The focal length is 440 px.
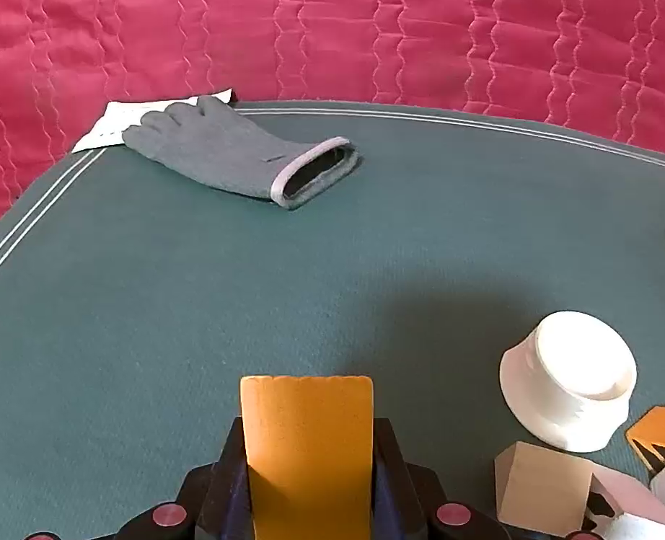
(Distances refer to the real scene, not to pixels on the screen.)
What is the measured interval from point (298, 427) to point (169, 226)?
20.1cm

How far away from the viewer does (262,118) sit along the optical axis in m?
0.40

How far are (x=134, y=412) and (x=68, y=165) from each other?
11.20 inches

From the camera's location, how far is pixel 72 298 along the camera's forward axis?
0.677 feet

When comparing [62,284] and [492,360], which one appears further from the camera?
[62,284]

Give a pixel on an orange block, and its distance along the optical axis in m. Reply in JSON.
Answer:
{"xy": [306, 477], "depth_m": 0.092}

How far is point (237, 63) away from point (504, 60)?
0.913 feet

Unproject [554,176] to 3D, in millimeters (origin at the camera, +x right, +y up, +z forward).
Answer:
(185, 82, 334)

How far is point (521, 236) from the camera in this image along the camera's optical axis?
0.851 ft

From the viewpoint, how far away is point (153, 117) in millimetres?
355

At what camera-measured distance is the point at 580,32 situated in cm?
37.9

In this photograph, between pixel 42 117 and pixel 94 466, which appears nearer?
pixel 94 466

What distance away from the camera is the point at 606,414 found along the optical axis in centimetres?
14.1

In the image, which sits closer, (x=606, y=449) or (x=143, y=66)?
(x=606, y=449)

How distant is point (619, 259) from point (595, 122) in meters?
0.28

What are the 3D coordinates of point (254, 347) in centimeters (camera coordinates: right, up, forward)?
(-3.3, -3.3, 18.5)

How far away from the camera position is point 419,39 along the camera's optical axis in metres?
0.40

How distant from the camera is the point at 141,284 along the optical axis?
21.6cm
